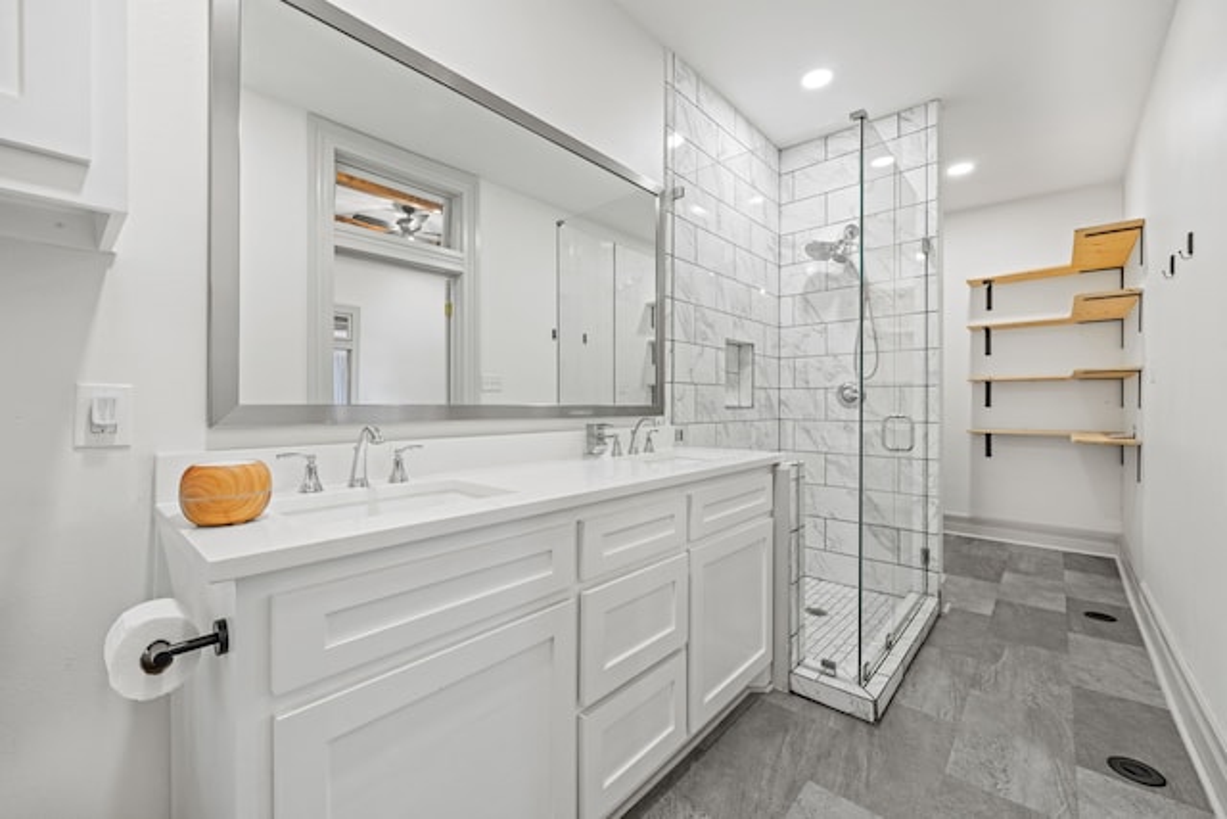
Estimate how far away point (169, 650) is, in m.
0.767
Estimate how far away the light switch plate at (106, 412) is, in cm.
102.4
